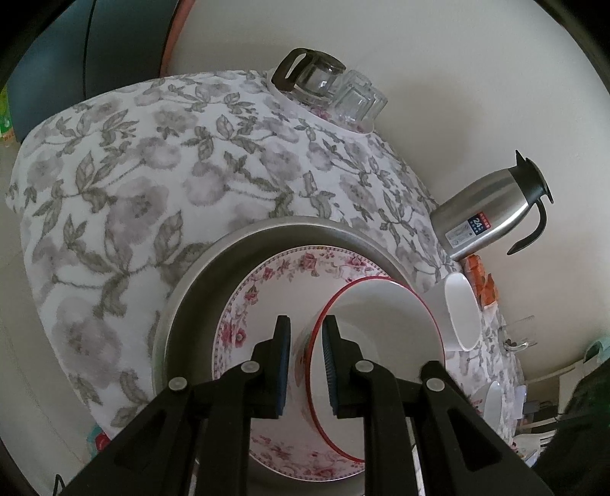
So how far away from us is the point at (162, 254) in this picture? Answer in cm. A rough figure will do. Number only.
18
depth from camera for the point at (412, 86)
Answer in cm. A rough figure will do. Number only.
41
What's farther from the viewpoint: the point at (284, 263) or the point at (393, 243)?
point at (393, 243)
